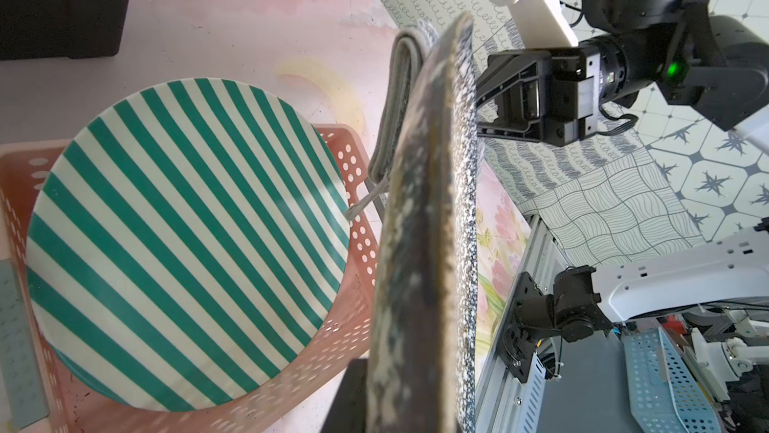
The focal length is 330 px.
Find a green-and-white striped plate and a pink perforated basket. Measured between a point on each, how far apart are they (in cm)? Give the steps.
Green-and-white striped plate: pixel (181, 249), depth ≈ 25.6 cm
Pink perforated basket: pixel (78, 412), depth ≈ 22.4 cm
Offset in the image plane ≈ 11.0 cm
Depth offset = 25.6 - 22.4 = 3.2 cm
Total distance = √(offset in the image plane² + depth offset²) = √(11.0² + 3.2²) = 11.5 cm
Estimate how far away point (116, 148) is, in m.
0.228
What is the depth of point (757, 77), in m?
0.246
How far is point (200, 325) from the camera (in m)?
0.265
